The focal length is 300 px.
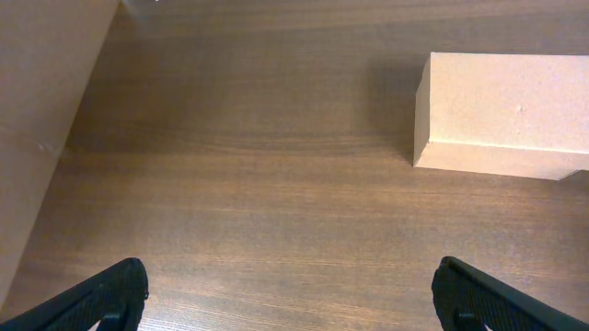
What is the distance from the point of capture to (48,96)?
0.551m

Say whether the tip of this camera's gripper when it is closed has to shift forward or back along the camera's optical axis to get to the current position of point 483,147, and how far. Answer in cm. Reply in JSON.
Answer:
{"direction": "forward", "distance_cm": 25.9}

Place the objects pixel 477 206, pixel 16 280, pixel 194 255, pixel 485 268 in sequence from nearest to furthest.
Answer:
1. pixel 485 268
2. pixel 477 206
3. pixel 194 255
4. pixel 16 280

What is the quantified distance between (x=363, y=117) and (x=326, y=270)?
25.3 centimetres

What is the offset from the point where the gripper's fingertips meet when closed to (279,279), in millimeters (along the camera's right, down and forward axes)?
(-23, 130, 335)

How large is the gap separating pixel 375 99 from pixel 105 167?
1.650 feet

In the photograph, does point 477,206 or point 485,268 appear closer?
point 485,268

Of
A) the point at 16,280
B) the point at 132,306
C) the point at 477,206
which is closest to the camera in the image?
the point at 132,306

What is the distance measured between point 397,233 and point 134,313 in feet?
1.287

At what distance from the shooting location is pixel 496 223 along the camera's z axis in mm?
410

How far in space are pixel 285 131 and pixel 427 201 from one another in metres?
0.250

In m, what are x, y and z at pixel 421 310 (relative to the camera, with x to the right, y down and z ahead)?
(0.163, 0.188, 0.387)

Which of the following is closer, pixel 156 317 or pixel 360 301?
pixel 360 301

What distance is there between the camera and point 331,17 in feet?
1.942

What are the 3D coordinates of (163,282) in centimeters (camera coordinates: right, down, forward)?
(-20.3, 17.9, 45.5)

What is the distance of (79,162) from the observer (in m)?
0.563

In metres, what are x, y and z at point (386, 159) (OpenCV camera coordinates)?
(0.142, -0.011, 0.468)

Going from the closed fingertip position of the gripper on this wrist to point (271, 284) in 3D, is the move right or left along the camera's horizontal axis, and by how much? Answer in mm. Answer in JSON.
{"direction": "left", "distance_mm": 33}

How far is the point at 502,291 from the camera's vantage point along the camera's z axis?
0.068m

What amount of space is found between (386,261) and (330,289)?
86 mm

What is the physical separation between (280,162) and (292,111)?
9.7cm

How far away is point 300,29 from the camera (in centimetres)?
59.3

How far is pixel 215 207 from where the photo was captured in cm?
48.6

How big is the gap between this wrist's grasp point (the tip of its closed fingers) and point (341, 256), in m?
0.352

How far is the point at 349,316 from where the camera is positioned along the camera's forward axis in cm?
39.9

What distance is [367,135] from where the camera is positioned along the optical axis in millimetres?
487

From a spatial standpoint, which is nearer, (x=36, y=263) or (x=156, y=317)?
(x=156, y=317)
